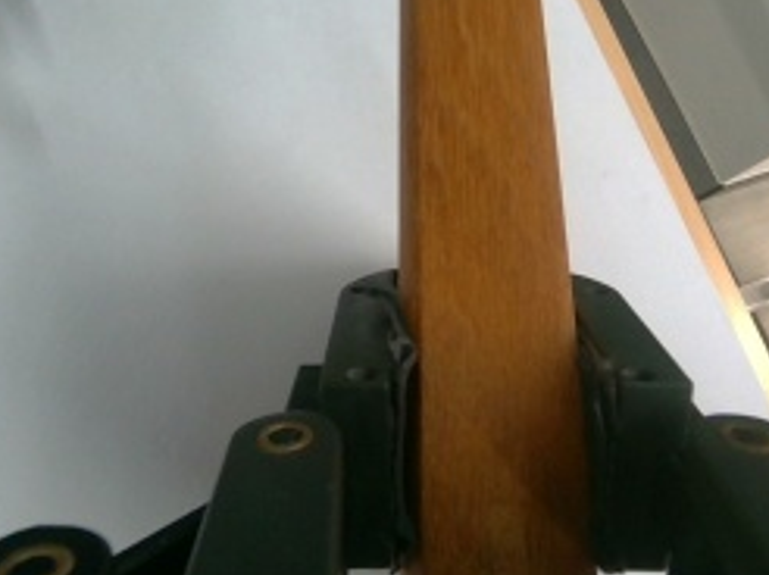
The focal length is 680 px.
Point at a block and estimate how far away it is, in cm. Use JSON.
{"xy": [476, 151], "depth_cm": 10.4}
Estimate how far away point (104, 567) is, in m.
0.059
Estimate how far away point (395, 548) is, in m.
0.081
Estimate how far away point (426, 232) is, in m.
0.095
